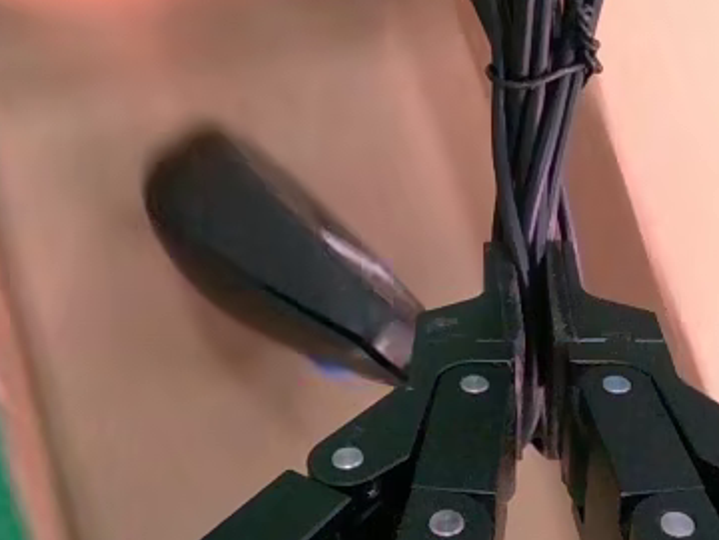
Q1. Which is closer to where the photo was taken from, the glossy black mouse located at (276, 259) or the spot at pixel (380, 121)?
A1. glossy black mouse located at (276, 259)

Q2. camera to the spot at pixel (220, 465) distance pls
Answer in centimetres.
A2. 25.8

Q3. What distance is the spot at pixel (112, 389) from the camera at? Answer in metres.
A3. 0.255

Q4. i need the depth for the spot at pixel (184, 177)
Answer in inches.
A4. 10.2

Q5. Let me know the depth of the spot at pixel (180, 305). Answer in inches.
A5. 10.4

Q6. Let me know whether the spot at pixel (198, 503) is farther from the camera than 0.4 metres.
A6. no

